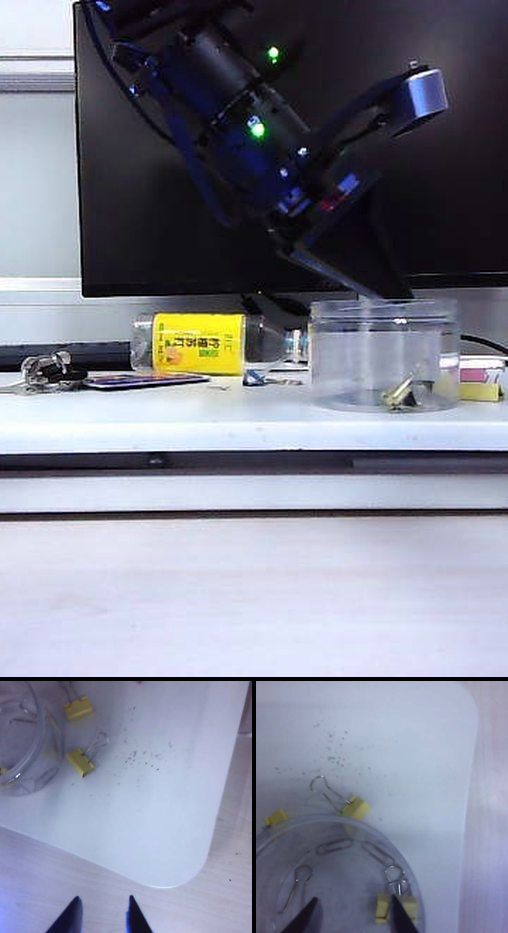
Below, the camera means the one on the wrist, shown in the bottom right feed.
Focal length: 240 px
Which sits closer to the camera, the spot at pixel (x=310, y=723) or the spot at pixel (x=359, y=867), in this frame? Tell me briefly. That would be the spot at pixel (x=359, y=867).
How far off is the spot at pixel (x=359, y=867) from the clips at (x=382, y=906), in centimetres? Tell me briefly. Best guess: 3.1 centimetres.
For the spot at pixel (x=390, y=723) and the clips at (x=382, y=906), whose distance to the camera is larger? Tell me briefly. That would be the spot at pixel (x=390, y=723).
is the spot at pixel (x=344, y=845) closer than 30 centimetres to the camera yes
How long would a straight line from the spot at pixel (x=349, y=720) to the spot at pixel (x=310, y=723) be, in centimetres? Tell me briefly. Looks like 3.6 centimetres.
